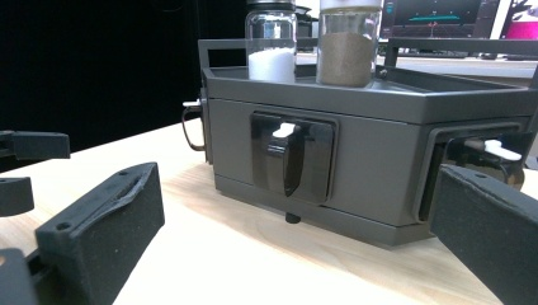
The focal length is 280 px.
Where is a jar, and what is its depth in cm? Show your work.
Location: (272, 19)
Edge pixels: (246, 41), (296, 41)
Apparent size = 296 - 246 = 50 px
True size ~ 5.8 cm
Depth = focal length * true size / apparent size = 280 * 5.8 / 50 = 32.5 cm
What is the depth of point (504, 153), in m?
0.199
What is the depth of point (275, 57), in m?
0.318
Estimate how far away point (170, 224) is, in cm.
29.6
